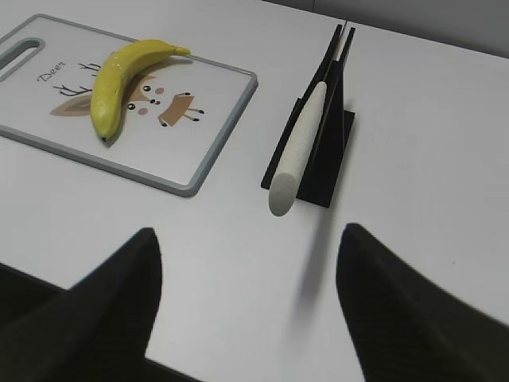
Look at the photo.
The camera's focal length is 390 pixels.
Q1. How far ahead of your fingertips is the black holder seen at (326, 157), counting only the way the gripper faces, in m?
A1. Approximately 0.317 metres.

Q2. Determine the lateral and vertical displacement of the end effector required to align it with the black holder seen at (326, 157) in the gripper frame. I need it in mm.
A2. Right 91 millimetres; down 93 millimetres.

